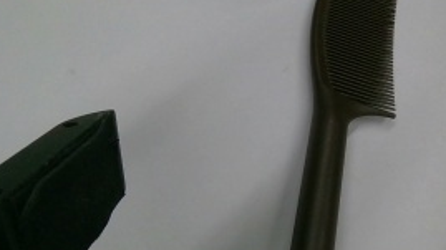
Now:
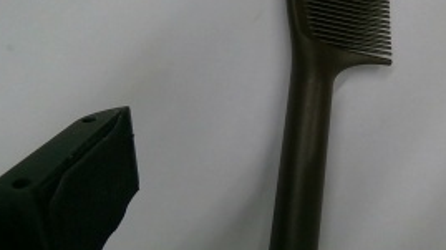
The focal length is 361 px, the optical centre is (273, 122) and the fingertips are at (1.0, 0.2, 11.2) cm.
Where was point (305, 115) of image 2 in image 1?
[325, 148]
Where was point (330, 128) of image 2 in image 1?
[343, 166]
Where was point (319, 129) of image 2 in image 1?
[336, 162]
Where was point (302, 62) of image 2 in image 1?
[323, 106]
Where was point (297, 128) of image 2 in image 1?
[318, 159]
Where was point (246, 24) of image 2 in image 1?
[274, 73]
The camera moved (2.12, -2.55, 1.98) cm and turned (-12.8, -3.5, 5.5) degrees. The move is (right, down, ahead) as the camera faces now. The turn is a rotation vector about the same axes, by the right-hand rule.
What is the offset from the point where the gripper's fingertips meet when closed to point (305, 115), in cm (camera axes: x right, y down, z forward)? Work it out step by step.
Same point in image 1: (325, 148)
Lens distortion: small
Corrected for the turn = (325, 148) rotated by (12.8, 3.5, -5.5) degrees = (347, 60)
Disparity in y = 60 - 115 = -55 px
Pixels from centre = 60 - 122 = -62 px
Depth = (focal length · move down - pixels from centre · move ahead) / disparity = (361 · (-2.55) - (-62) · 1.98) / (-55) = (-920.55 - (-122.76)) / (-55) = -797.79 / (-55) = 14.5 cm
Right of the camera = (x - centre x) · depth / focal length = (305 - 273) · 14.5 / 361 = 1.3 cm
Down from the camera = (y - centre y) · depth / focal length = (115 - 122) · 14.5 / 361 = -0.3 cm
Offset = (right, down, depth) - fingertips = (1.3, -0.3, 14.5) - (1.0, 0.2, 11.2) = (0.3, -0.5, 3.3) cm
Between the fingers? no
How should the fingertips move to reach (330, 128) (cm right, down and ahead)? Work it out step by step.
Same point in image 1: (343, 166)
Lens distortion: small
Corrected for the turn = (343, 166) rotated by (12.8, 3.5, -5.5) degrees = (366, 77)
Disparity in y = 77 - 128 = -51 px
Pixels from centre = 77 - 122 = -45 px
Depth = (focal length · move down - pixels from centre · move ahead) / disparity = (361 · (-2.55) - (-45) · 1.98) / (-51) = (-920.55 - (-89.1)) / (-51) = -831.45 / (-51) = 16.3 cm
Right of the camera = (x - centre x) · depth / focal length = (330 - 273) · 16.3 / 361 = 2.6 cm
Down from the camera = (y - centre y) · depth / focal length = (128 - 122) · 16.3 / 361 = 0.3 cm
Offset = (right, down, depth) - fingertips = (2.6, 0.3, 16.3) - (1.0, 0.2, 11.2) = (1.6, 0.1, 5.1) cm
Between the fingers? no
